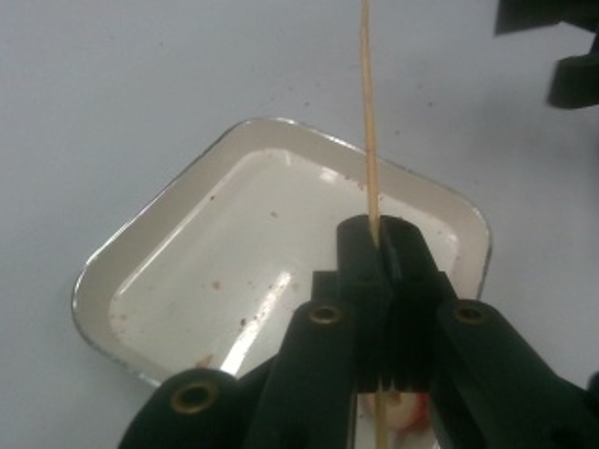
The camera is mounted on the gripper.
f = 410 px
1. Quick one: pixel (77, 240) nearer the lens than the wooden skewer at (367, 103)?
Yes
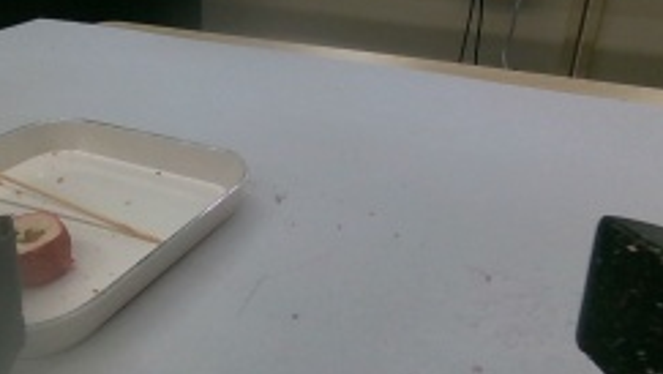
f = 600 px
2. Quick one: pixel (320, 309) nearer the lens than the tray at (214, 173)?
Yes
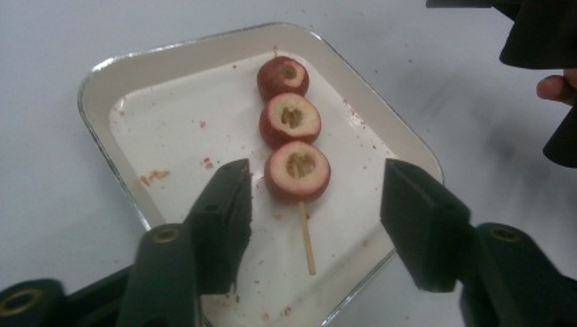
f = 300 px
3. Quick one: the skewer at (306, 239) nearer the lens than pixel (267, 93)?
Yes
